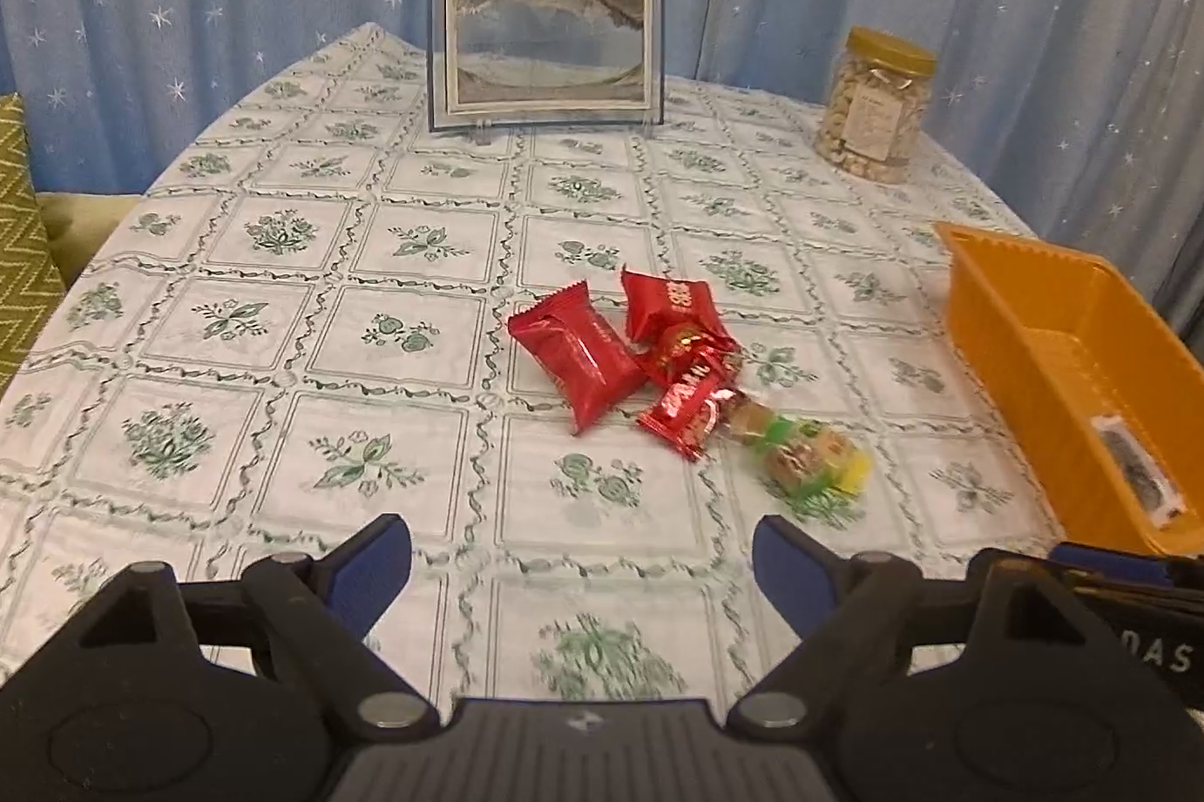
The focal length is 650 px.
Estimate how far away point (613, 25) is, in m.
0.524
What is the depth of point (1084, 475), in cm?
25.6
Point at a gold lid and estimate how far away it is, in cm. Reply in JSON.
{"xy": [893, 53], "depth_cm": 51.3}
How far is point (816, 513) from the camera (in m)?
0.279
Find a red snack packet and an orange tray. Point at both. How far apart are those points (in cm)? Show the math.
Red snack packet: pixel (573, 344), depth ≈ 30.0 cm
Orange tray: pixel (1058, 336), depth ≈ 42.9 cm
Offset in the image plane ≈ 39.2 cm
Depth offset = 42.9 - 30.0 = 12.9 cm
Straight-line distance = √(offset in the image plane² + depth offset²) = √(39.2² + 12.9²) = 41.3 cm
